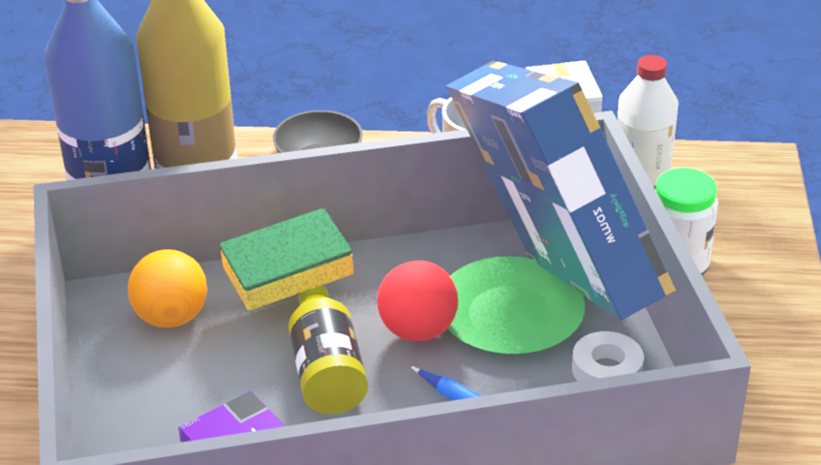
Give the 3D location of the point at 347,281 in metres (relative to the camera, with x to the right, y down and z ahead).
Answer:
(-0.066, 0.051, 1.622)

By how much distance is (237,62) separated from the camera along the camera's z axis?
3.15 meters

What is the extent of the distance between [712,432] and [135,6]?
2.22 meters

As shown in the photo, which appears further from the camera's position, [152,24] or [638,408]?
[152,24]

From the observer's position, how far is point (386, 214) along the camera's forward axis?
65.39 inches

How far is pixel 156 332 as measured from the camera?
1564 mm

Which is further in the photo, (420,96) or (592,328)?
(420,96)

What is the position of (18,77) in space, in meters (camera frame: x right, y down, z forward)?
(-0.778, -0.309, 3.119)

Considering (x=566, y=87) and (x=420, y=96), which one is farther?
(x=420, y=96)

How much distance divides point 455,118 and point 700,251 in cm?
32.7

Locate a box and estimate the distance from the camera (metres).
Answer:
[562, 184], 1.331 metres

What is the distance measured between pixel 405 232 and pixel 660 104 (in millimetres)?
302

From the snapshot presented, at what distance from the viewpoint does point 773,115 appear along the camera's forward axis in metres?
2.98

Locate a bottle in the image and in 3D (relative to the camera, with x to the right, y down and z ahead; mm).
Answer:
(650, 116), at (253, -122, 1657)

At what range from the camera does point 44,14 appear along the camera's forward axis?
3311 mm

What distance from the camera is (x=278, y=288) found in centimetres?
152.1

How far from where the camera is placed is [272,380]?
4.949 feet

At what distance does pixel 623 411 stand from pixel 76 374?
0.53m

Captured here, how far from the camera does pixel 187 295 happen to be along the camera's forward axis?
152.9 centimetres
